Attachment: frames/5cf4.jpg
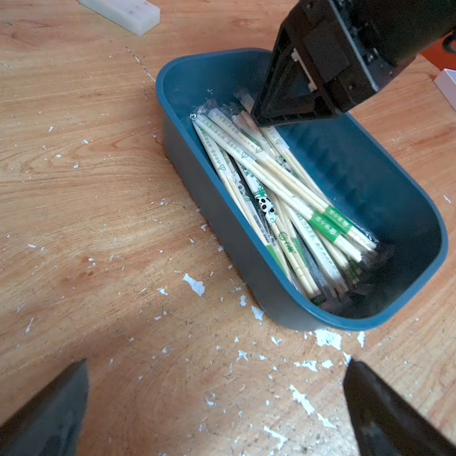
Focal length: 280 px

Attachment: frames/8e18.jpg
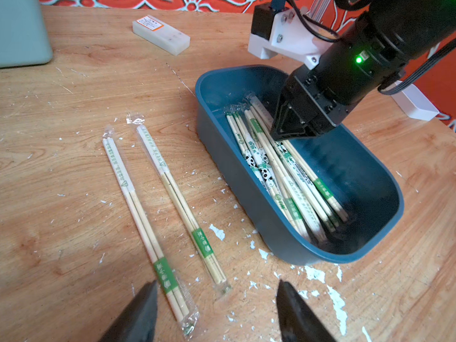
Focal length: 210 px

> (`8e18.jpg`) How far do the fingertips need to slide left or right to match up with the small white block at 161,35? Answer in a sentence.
The off-center distance of the small white block at 161,35 from the gripper centerline is 9.4 centimeters to the left.
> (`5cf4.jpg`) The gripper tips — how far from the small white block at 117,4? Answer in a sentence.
The distance separating the small white block at 117,4 from the fingertips is 41.7 centimeters.
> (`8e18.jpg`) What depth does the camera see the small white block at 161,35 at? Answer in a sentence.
Along the camera's viewing axis, the small white block at 161,35 is 37.9 centimeters out.
